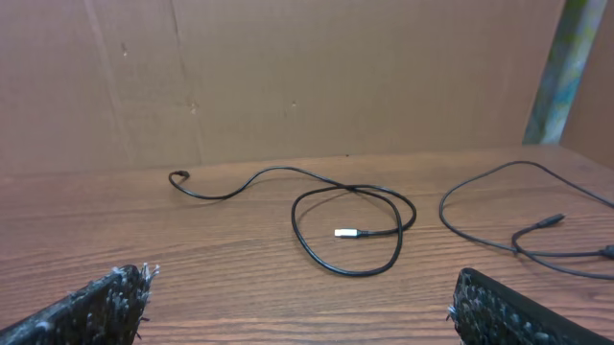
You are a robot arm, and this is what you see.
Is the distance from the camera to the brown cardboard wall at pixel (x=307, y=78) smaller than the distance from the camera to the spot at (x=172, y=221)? No
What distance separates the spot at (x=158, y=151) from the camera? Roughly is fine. Somewhere near 63 centimetres.
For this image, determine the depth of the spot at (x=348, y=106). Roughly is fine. Somewhere near 60 centimetres.
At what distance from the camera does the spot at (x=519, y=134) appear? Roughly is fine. 64 centimetres, roughly.
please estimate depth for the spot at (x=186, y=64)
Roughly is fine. Looks like 56 centimetres.
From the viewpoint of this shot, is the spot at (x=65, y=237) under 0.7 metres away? Yes
